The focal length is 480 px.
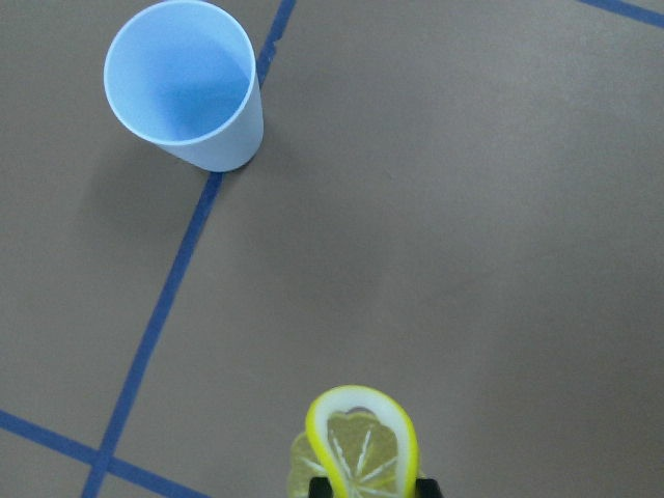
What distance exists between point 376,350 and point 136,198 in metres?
0.18

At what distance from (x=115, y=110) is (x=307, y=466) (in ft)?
0.63

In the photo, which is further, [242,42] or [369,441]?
[242,42]

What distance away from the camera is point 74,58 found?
12.94 inches

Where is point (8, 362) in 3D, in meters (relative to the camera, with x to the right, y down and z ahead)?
(-0.206, 0.073, 0.303)

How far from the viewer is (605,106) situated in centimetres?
31.6

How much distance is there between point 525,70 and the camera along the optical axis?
0.32 meters

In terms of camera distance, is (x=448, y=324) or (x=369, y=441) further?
(x=448, y=324)

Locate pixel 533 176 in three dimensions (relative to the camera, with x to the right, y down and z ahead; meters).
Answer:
(0.130, -0.046, 0.311)

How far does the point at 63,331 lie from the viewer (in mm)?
305

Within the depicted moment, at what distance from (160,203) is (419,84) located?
18.9 cm

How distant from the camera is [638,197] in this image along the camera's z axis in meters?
0.31

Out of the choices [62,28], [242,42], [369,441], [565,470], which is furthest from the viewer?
[62,28]

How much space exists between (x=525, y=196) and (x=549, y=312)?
75mm

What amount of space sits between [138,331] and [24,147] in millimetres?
148

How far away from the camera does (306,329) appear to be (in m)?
0.30

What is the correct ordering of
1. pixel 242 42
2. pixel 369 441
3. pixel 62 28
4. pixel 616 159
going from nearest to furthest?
pixel 369 441, pixel 242 42, pixel 616 159, pixel 62 28

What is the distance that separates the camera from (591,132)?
31.4 centimetres

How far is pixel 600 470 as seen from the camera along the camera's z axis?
0.947ft

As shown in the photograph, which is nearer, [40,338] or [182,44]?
[182,44]

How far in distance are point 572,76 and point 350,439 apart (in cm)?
28.4

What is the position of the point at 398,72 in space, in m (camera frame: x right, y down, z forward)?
(0.044, -0.118, 0.322)

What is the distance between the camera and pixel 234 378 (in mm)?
300
